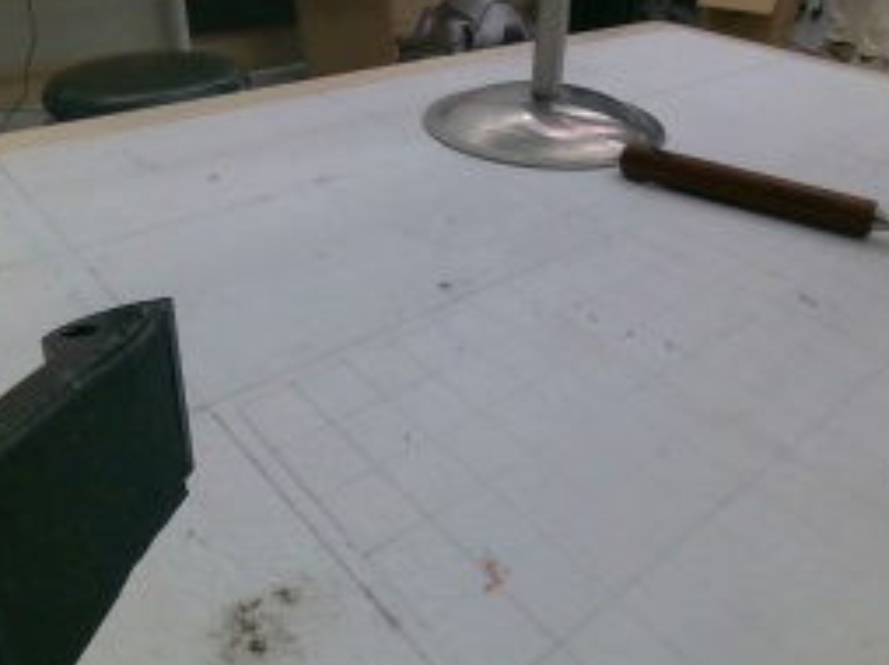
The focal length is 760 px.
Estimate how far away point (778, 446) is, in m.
0.235
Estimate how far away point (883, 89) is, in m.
0.610
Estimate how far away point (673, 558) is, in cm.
19.6
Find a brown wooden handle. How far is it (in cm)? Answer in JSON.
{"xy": [841, 211], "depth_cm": 36.2}
